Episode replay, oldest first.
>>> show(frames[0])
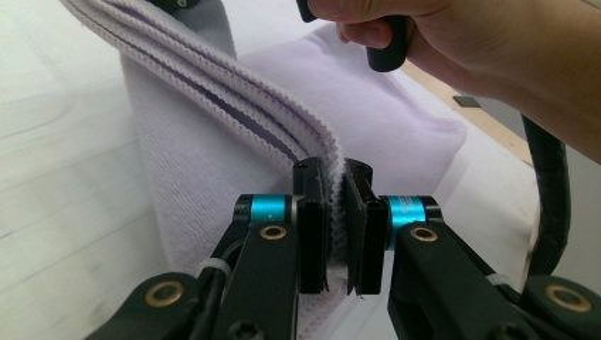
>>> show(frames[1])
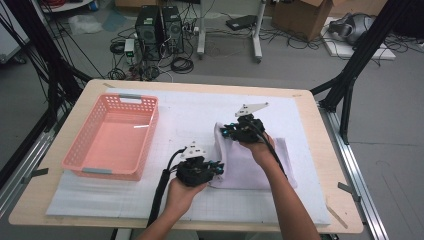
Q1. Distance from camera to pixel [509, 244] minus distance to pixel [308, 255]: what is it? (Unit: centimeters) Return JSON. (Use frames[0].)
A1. {"estimate_cm": 16.6}

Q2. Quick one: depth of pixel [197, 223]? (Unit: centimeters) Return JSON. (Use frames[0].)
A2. {"estimate_cm": 14.1}

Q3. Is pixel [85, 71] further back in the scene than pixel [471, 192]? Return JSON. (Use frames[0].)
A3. {"estimate": false}

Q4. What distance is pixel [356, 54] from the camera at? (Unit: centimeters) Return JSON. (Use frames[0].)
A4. {"estimate_cm": 30.6}

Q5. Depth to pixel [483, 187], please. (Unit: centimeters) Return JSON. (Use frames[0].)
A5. {"estimate_cm": 28.4}

